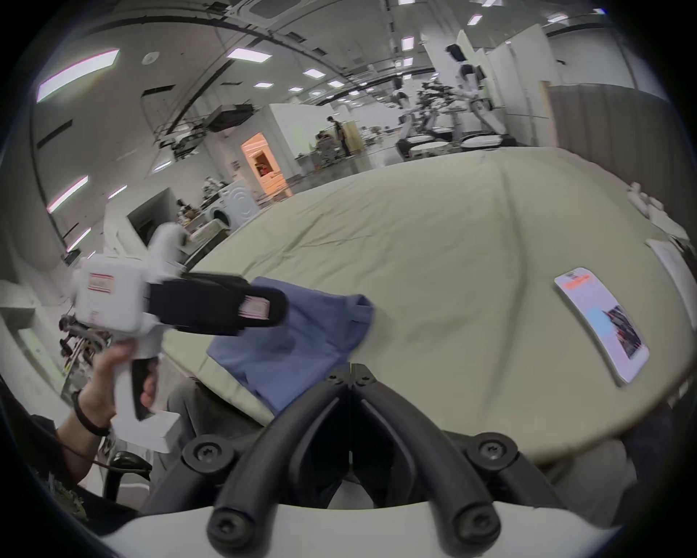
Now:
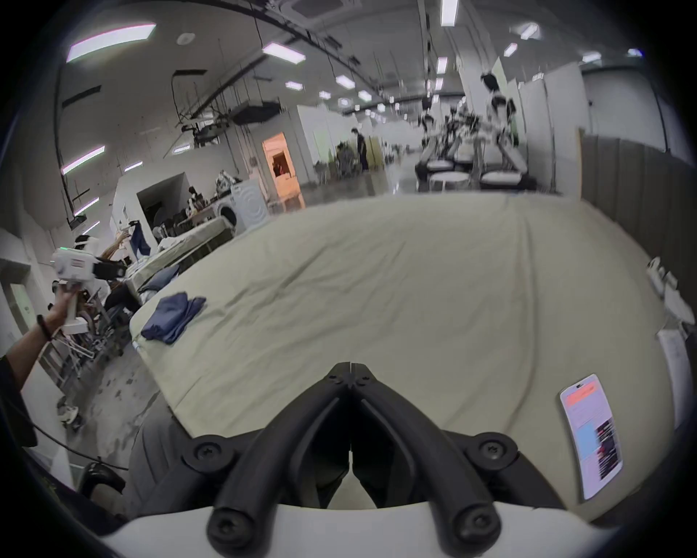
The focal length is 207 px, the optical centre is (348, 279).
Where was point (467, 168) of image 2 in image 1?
[448, 138]
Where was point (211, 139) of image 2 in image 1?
[190, 151]
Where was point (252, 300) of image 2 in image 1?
[260, 269]
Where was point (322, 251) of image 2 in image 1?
[317, 220]
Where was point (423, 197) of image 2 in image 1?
[404, 163]
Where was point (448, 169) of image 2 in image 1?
[428, 141]
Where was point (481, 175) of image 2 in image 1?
[462, 141]
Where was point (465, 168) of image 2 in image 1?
[446, 138]
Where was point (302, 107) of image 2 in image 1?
[275, 105]
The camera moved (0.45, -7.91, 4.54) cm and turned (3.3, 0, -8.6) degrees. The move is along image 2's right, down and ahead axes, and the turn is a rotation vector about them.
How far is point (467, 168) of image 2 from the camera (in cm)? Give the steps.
In image 1: (448, 138)
Lens distortion: too large to triangulate
Depth by eye ≈ 371.8 cm
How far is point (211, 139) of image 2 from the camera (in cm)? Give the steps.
In image 1: (190, 151)
Lens distortion: too large to triangulate
Depth by eye ≈ 542.1 cm
